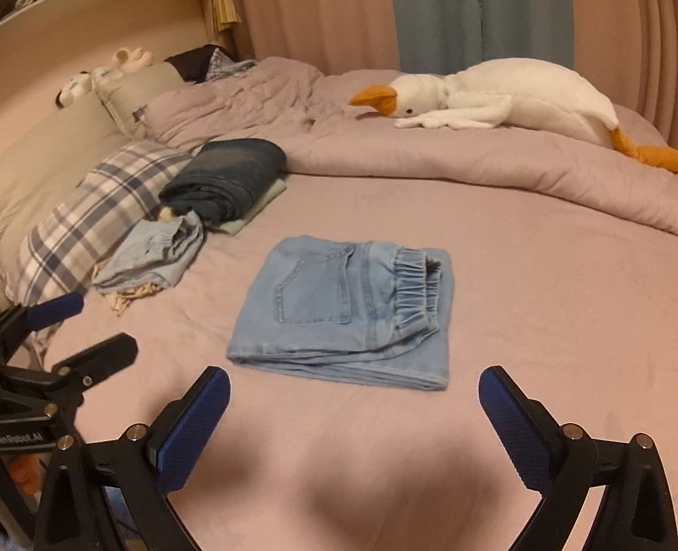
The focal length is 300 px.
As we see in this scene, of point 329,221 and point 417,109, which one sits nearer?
point 329,221

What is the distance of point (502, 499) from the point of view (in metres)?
0.166

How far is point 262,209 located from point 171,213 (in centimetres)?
22.3

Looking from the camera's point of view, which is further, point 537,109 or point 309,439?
point 537,109

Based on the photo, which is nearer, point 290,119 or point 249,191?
point 249,191

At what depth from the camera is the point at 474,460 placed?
200 millimetres

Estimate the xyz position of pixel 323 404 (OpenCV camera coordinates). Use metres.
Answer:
(-0.016, 0.125, 0.272)

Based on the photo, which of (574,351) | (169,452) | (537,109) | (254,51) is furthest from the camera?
(254,51)

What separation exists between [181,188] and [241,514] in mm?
555

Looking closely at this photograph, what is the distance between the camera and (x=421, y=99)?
0.666m

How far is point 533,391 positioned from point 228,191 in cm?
54.5

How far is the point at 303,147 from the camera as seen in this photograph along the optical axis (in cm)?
61.4

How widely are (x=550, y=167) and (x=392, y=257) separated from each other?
0.379m

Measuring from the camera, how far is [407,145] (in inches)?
20.96

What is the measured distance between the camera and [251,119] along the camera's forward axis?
86.0 cm

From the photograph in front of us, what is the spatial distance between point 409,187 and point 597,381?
445 mm

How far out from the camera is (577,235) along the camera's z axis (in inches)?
14.07

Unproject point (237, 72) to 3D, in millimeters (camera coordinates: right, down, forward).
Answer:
(-457, -882, 1029)

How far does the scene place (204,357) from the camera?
340 millimetres

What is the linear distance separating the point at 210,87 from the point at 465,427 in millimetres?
1155

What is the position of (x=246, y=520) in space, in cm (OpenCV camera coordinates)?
(-8.7, 21.7, 19.1)

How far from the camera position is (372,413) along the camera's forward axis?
25.5 centimetres

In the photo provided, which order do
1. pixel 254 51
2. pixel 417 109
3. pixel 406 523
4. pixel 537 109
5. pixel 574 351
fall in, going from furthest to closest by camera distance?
pixel 254 51 > pixel 417 109 > pixel 537 109 > pixel 574 351 > pixel 406 523
